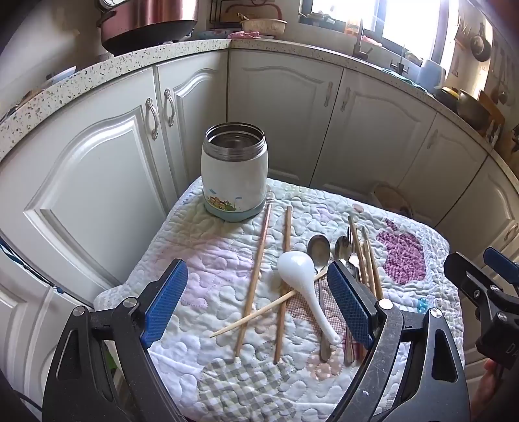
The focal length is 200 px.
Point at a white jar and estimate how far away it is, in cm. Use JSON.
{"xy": [235, 157], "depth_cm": 23.7}
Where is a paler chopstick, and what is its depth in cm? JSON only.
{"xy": [247, 309], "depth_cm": 22.5}
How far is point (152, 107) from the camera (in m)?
0.37
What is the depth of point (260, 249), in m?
0.28
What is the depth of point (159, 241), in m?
0.28
